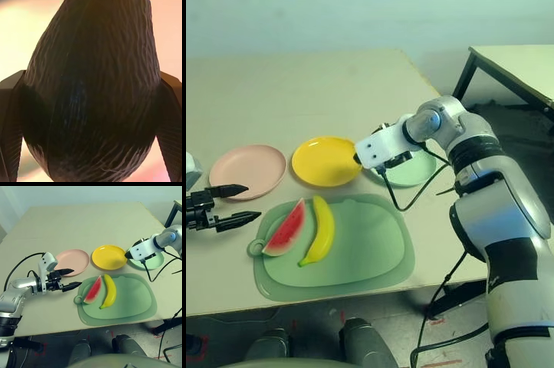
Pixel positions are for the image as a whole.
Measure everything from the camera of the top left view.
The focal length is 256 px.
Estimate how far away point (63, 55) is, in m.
0.097
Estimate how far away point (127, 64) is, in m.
0.097
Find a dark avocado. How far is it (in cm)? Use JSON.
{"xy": [92, 76], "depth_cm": 9.4}
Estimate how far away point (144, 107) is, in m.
0.102
